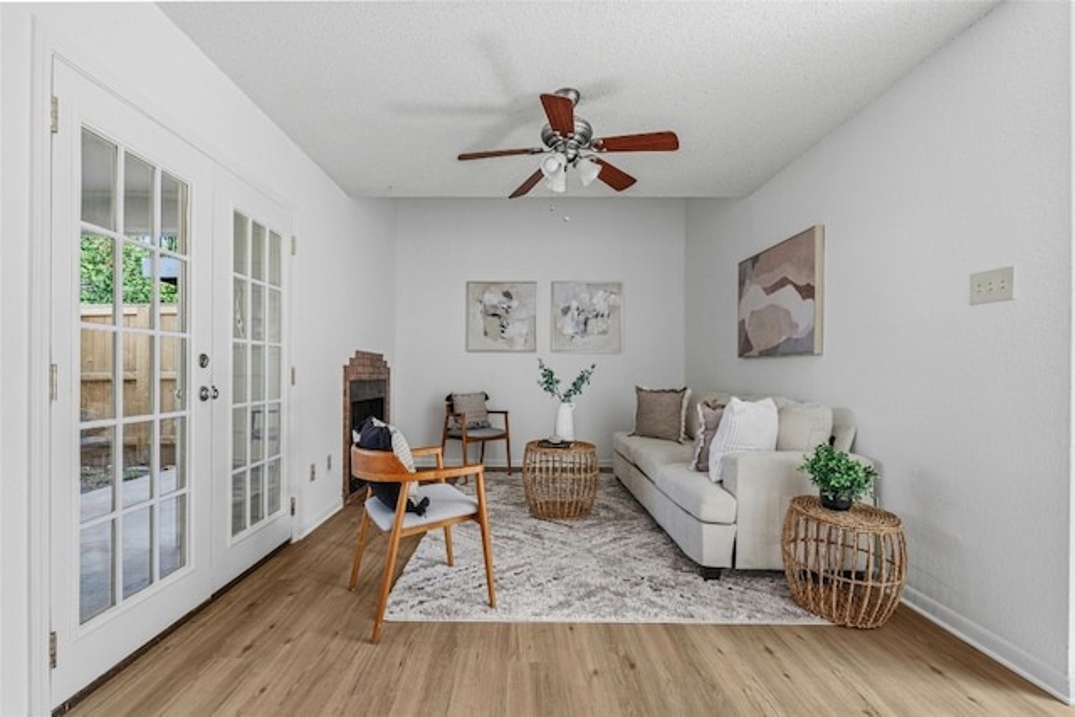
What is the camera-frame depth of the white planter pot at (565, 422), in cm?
391.8
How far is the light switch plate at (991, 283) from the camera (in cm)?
200.6
